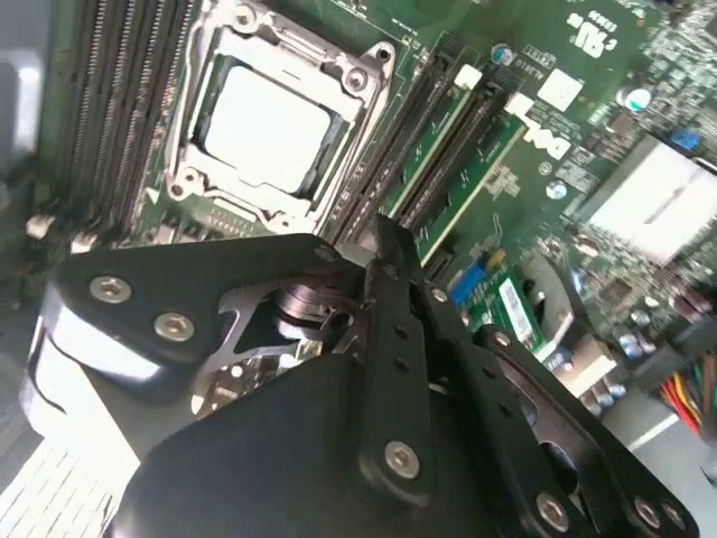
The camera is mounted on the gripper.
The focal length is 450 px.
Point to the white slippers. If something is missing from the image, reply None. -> None
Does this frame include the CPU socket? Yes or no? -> Yes
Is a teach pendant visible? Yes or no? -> No
